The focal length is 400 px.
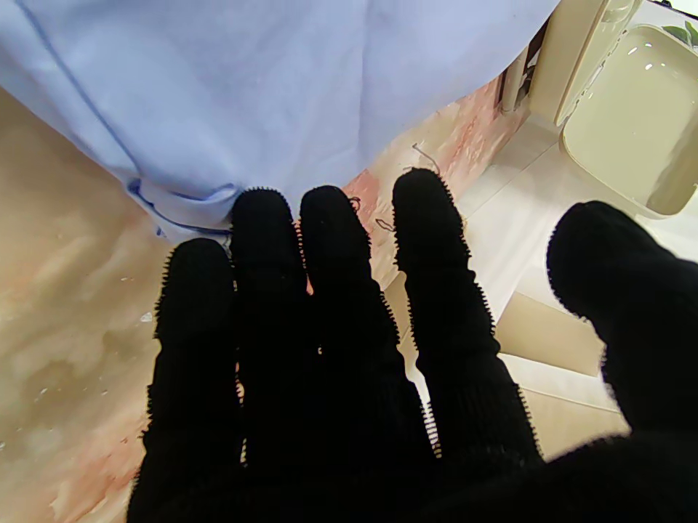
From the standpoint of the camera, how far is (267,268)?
98 mm

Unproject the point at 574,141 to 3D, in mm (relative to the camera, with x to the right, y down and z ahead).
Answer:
(319, -170, 539)

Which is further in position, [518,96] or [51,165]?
[518,96]

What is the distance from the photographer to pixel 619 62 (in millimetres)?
574

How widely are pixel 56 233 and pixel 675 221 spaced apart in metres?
0.685

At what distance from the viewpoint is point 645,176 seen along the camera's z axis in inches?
21.58

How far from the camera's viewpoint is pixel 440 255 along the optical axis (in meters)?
0.100

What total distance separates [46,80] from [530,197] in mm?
600

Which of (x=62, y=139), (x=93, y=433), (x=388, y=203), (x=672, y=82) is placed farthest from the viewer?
(x=672, y=82)

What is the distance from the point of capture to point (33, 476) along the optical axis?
19.2 centimetres

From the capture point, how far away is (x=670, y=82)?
58.3 centimetres

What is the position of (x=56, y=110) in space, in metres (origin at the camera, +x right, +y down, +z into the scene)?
(-0.067, -0.035, 0.095)

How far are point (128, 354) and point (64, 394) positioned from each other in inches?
1.14

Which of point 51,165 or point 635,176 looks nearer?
point 51,165

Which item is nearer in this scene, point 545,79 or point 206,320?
point 206,320

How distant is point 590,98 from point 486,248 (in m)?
0.275

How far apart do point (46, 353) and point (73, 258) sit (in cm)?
4.3

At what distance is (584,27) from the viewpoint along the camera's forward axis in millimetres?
357

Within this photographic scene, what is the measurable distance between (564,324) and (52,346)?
0.471 meters

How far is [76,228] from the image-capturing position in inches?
5.78

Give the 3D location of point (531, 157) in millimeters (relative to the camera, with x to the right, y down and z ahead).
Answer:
(301, -170, 631)

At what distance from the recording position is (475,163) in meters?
0.540

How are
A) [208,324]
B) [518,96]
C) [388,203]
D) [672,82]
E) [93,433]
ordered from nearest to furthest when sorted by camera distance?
[208,324], [93,433], [388,203], [518,96], [672,82]
